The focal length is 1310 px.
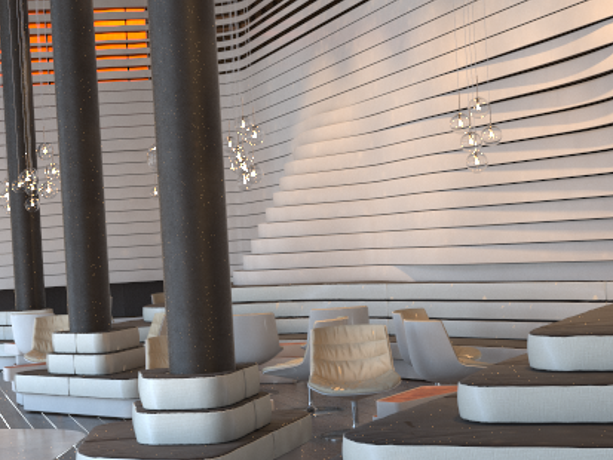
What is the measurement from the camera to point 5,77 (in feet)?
54.3

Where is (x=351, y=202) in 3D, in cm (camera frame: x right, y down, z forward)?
(49, -30, 1443)

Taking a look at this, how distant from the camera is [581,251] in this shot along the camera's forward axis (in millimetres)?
11222

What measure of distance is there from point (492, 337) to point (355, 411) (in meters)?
3.20

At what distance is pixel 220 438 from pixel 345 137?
26.7 ft

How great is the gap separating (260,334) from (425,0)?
359 cm

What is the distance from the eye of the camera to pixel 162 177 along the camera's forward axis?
725 cm

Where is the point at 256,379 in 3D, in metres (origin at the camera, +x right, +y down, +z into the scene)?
(-0.29, 0.86, 7.51)

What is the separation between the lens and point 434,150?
499 inches

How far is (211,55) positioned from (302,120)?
933cm

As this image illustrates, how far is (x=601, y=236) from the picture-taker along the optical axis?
10.9m

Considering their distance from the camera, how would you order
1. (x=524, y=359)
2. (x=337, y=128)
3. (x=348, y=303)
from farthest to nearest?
1. (x=337, y=128)
2. (x=348, y=303)
3. (x=524, y=359)

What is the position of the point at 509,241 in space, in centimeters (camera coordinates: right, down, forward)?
(185, 10, 1187)

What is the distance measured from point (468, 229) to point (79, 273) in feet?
12.0

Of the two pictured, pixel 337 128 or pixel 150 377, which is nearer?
pixel 150 377

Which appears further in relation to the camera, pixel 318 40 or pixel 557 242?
pixel 318 40

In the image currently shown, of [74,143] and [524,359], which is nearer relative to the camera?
[524,359]

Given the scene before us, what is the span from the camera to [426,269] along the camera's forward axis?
1319 cm

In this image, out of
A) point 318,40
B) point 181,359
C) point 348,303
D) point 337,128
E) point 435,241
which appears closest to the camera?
point 181,359

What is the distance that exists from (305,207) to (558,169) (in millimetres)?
4387

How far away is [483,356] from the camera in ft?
38.1

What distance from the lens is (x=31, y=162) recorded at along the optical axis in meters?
16.6

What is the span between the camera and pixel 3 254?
64.7 feet
